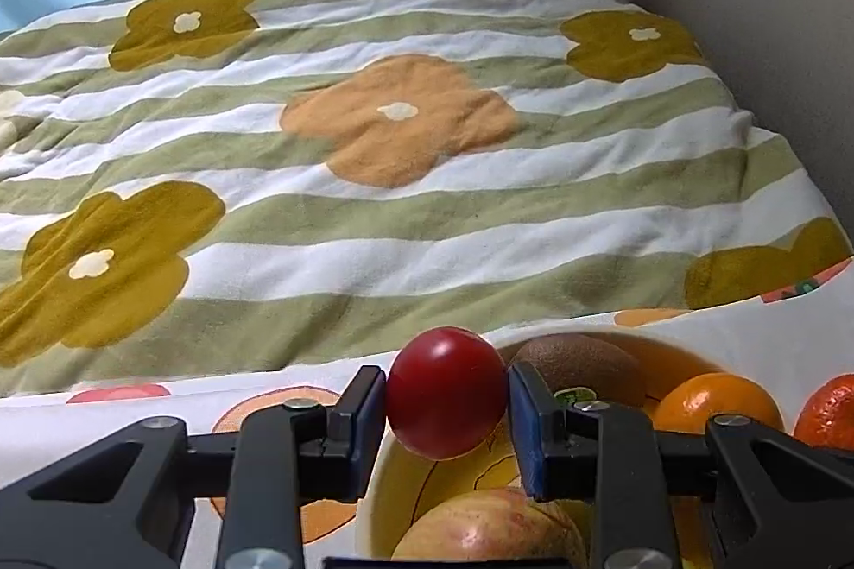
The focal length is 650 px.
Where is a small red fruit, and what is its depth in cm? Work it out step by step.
Location: (445, 395)
Edge pixels: (399, 438), (491, 346)
Apparent span = √((491 - 399)² + (438 - 346)²) = 130 px
Physical span ≈ 3.1 cm
Distance = focal length · physical span / apparent span = 650 · 3.1 / 130 = 15.5 cm
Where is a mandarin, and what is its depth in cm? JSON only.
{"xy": [851, 414], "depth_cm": 15.1}
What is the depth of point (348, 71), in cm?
87.5
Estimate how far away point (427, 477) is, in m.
0.268
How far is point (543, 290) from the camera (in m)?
0.590
